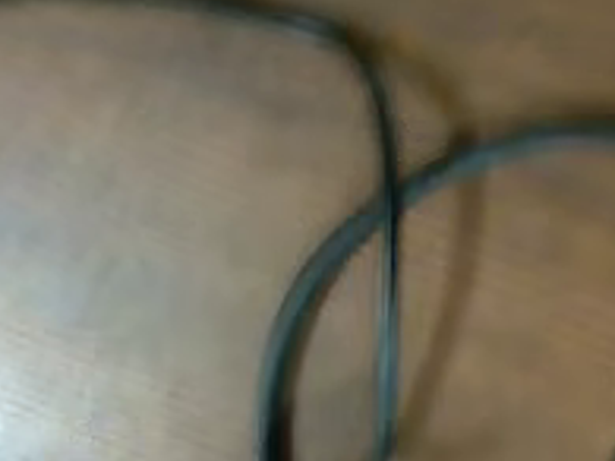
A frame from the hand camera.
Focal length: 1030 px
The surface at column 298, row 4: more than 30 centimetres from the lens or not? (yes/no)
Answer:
No
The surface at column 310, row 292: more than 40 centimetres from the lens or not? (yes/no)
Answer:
No
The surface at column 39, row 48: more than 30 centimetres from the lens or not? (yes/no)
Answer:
No
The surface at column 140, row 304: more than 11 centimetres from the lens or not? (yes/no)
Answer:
Yes
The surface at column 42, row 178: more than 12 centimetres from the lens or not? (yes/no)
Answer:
Yes
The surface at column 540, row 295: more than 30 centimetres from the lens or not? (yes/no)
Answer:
No
